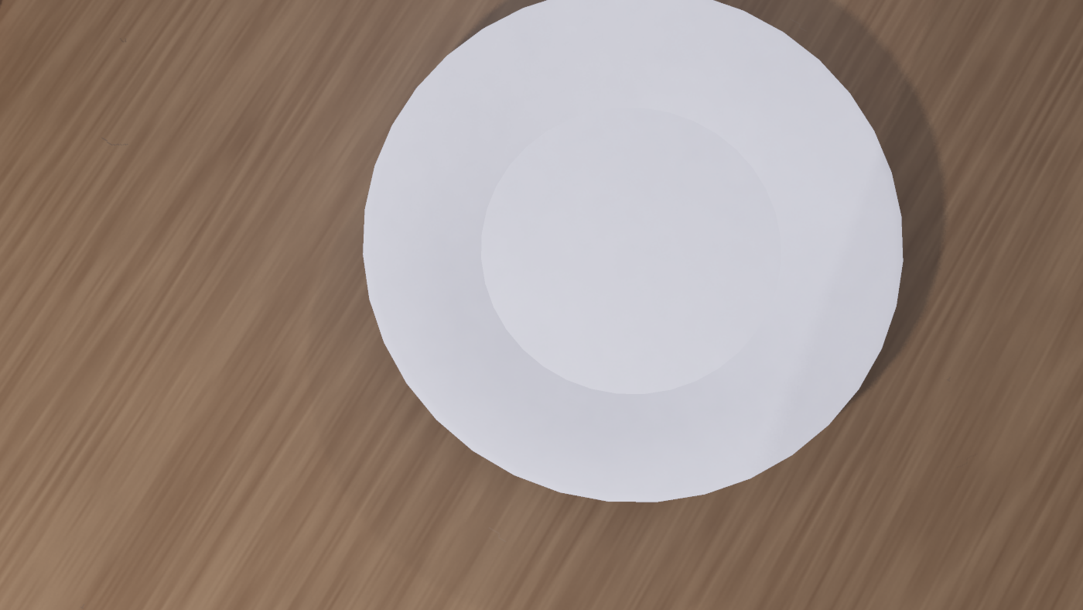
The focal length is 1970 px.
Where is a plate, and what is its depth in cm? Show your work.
Position in the image: (633, 246)
Opposite edges: (363, 251), (902, 251)
Size in pixels = 902 - 363 = 539 px
Actual size ≈ 18.4 cm
Depth = focal length * actual size / size in pixels = 1970 * 18.4 / 539 = 67.3 cm
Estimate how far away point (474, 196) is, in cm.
69.1
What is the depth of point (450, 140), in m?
0.690
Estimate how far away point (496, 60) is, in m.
0.695
